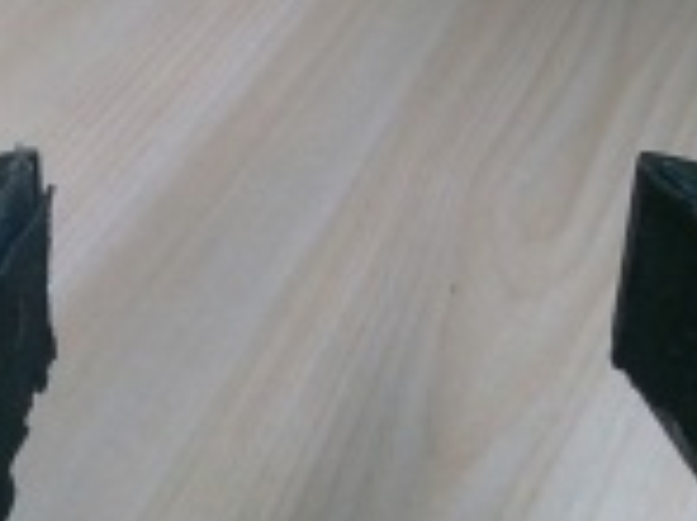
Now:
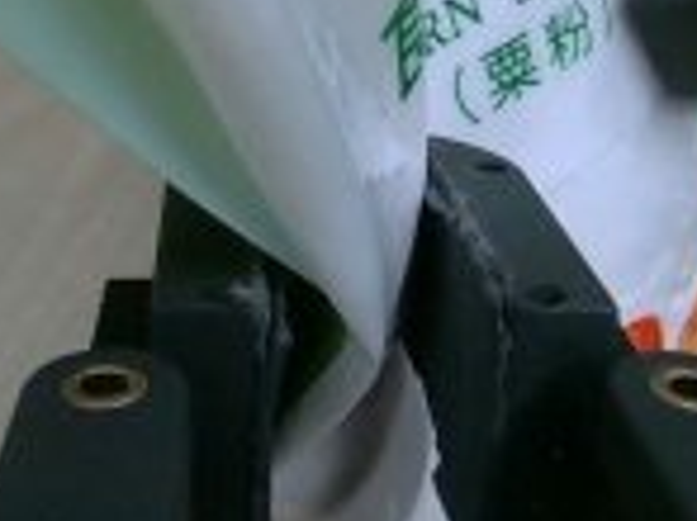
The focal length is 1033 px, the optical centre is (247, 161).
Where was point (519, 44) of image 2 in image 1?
out of view
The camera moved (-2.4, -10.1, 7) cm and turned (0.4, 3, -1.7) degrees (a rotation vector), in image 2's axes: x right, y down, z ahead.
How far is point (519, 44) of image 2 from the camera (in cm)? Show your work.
Same point in image 1: out of view, so can't triangulate
Estimated depth ≈ 9.7 cm
